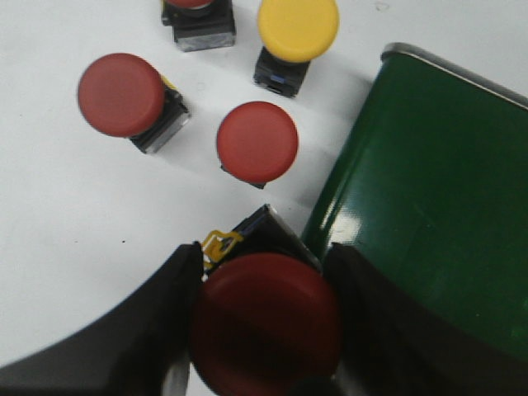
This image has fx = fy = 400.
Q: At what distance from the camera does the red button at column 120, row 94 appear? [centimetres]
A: It's roughly 18.3 centimetres from the lens.
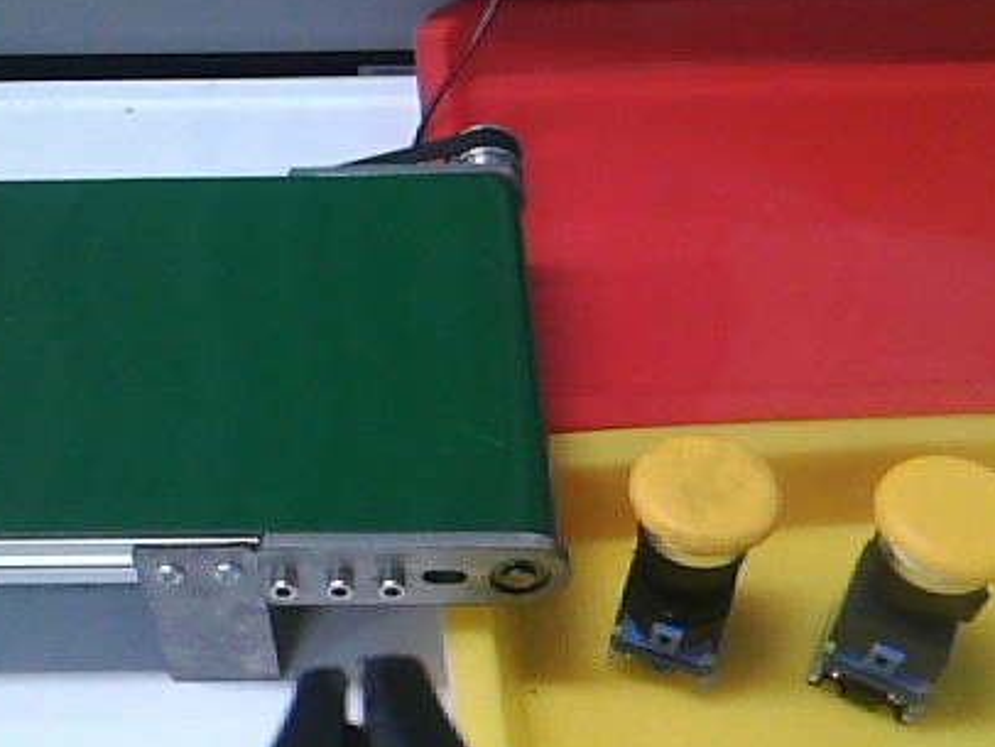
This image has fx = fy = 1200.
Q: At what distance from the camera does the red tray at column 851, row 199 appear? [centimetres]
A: It's roughly 49.5 centimetres from the lens.
